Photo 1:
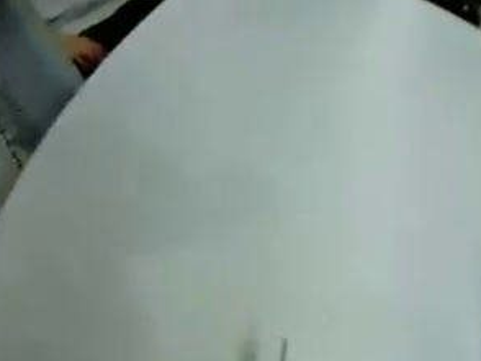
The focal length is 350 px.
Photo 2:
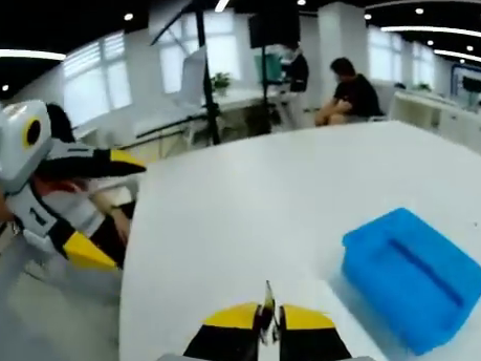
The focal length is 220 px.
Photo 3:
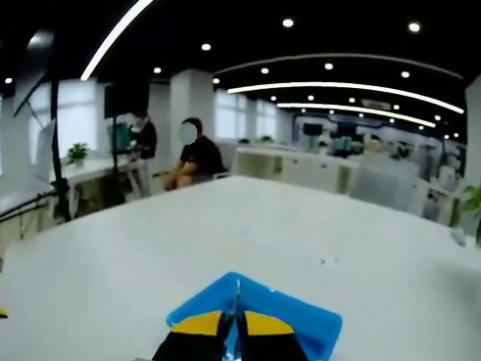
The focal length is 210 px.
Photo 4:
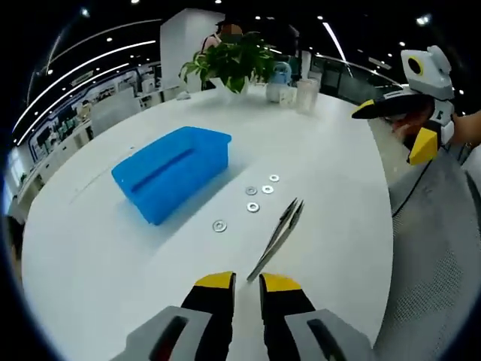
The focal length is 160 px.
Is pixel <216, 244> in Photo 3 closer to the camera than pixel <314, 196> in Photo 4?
No

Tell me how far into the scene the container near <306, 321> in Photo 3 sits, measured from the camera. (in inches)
8.0 inches

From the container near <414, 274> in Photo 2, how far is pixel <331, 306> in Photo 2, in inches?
4.9 inches

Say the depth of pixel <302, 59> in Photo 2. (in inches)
89.5 inches

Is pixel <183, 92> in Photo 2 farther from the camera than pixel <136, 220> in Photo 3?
Yes

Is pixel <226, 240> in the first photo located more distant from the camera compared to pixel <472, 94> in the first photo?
No

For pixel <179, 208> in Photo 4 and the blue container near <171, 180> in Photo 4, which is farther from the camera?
Pixel <179, 208> in Photo 4

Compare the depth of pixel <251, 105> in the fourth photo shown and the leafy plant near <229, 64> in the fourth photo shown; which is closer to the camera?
The leafy plant near <229, 64> in the fourth photo shown

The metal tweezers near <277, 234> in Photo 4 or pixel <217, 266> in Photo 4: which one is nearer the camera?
Pixel <217, 266> in Photo 4

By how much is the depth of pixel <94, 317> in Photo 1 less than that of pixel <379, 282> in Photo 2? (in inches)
2.0 inches

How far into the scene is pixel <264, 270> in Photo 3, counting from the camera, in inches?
14.2 inches

